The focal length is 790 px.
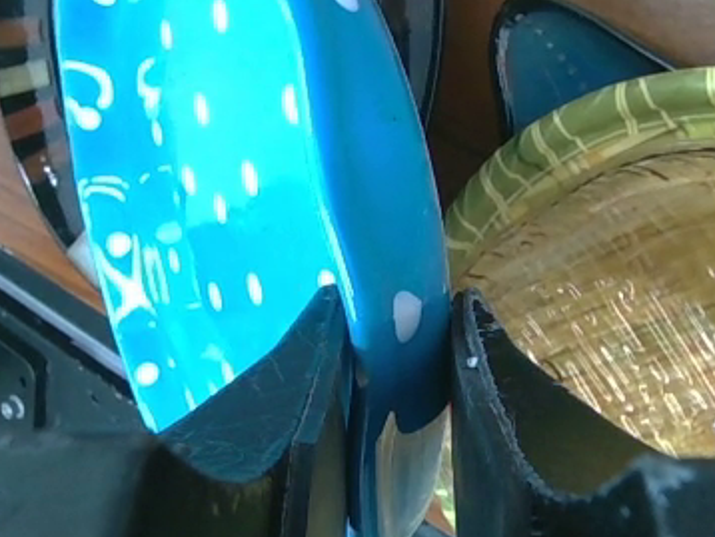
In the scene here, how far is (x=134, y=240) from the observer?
0.244m

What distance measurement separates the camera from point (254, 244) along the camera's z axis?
20.7 cm

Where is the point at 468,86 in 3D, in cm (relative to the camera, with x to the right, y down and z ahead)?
(3.7, -6.0, 25.4)

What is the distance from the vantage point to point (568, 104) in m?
0.188

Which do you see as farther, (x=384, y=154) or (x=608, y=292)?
(x=608, y=292)

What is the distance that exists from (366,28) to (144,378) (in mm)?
166

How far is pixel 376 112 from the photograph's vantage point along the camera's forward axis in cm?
12.0

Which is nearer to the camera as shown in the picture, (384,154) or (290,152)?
(384,154)

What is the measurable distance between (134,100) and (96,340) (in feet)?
0.751

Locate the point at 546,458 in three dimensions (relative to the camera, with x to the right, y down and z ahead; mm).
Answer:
(18, 18, 74)

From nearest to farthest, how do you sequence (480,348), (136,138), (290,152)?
(480,348) → (290,152) → (136,138)

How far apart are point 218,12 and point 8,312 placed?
0.329 metres

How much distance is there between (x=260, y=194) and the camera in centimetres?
19.8

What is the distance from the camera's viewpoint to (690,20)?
208 mm

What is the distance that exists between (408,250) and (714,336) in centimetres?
10.7

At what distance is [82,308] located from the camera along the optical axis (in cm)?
42.7

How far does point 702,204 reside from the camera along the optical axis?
17.8 centimetres

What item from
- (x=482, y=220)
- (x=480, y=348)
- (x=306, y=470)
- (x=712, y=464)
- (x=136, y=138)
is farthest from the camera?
(x=136, y=138)

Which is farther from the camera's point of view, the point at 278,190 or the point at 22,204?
the point at 22,204

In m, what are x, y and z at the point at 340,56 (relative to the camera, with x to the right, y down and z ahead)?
(-0.003, -0.032, 0.116)

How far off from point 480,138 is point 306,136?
0.152 metres

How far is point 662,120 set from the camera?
6.90 inches
